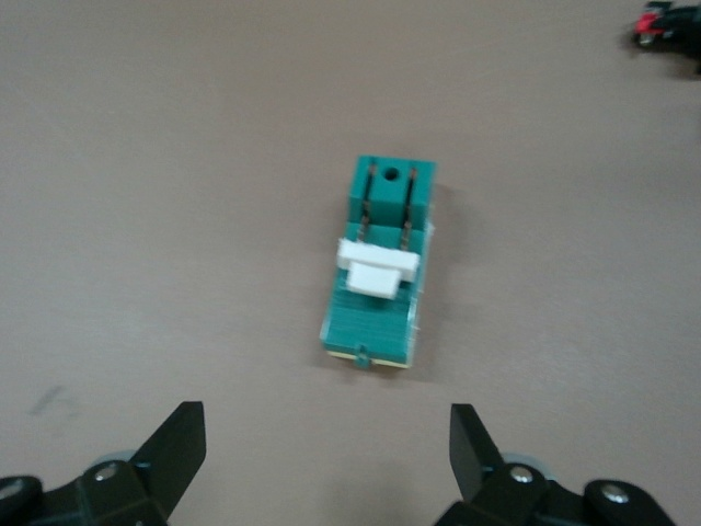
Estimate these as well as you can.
TCP correction for the switch located at (377, 274):
2.1 cm right; 5.6 cm up
distance from camera to the switch located at (377, 274):
20.2 cm
